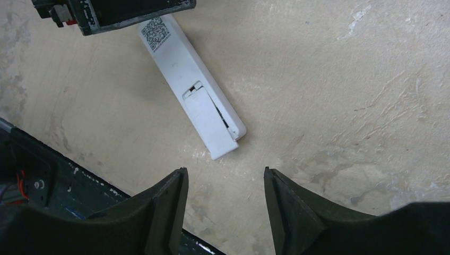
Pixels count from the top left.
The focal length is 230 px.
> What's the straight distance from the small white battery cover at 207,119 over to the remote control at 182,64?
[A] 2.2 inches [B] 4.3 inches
A
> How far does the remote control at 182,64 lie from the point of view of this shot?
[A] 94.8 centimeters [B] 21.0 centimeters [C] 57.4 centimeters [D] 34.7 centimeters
B
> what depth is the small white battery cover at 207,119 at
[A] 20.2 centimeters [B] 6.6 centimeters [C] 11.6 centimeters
A
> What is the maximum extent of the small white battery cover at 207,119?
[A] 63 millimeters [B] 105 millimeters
A
